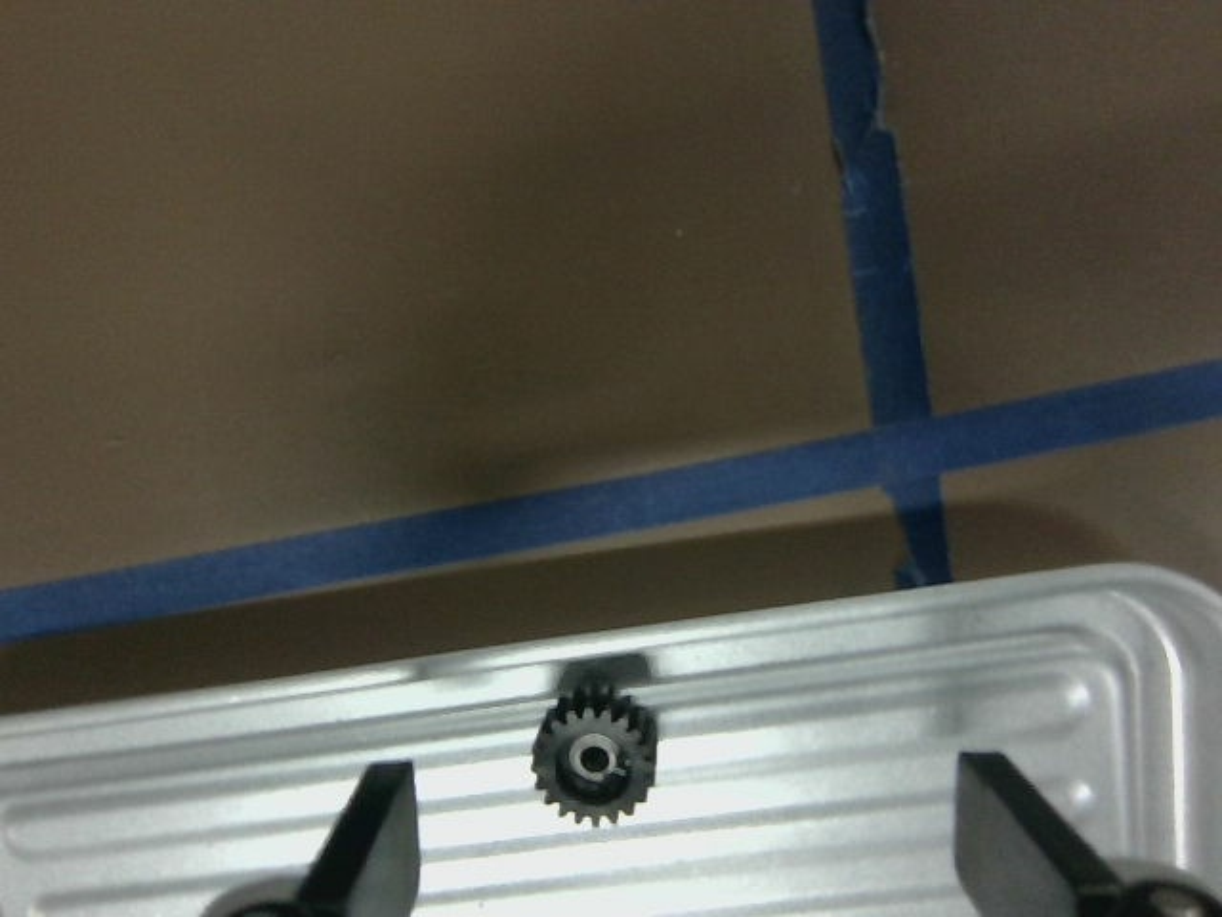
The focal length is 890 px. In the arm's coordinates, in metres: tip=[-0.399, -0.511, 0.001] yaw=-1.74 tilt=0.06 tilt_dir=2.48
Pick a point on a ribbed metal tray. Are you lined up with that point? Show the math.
Ribbed metal tray: pixel (860, 690)
Going straight down, the gripper lands at: (679, 766)
Error right in the picture: about 0.032 m
Error up in the picture: about 0.016 m
Picture right, in the arm's axes = (cos(yaw), sin(yaw)) = (cos(-1.74), sin(-1.74)) = (-0.168, -0.986)
Picture up, in the arm's axes = (-sin(yaw), cos(yaw)) = (0.986, -0.168)
Move = error right * picture right + error up * picture up = 0.032 * (-0.168, -0.986) + 0.016 * (0.986, -0.168) = (0.010, -0.034) m
Goal = tip + move = (-0.399, -0.511) + (0.010, -0.034) = (-0.389, -0.545) m
Distance to move = sqrt(0.010^2 + (-0.034)^2) = 0.035 m
Lined up (within 0.02 m)? 0.035 >= 0.02, so no
